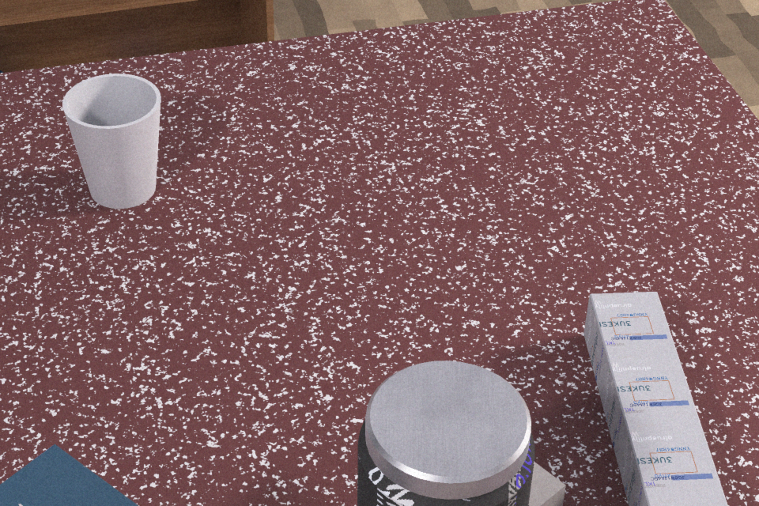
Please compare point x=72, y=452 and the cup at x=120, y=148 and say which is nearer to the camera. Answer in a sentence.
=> Point x=72, y=452 is closer to the camera.
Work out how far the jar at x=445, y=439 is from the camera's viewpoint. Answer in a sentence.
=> It's 63.7 cm away.
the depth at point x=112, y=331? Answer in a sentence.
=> It's 90.8 cm away.
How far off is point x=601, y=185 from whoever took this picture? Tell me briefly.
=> 103.6 cm.
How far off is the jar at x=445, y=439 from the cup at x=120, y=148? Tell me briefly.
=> Around 41.6 cm, point to point.
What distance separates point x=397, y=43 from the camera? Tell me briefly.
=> 117.9 cm or so.
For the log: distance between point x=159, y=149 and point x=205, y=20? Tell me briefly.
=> Estimated: 147.9 cm.
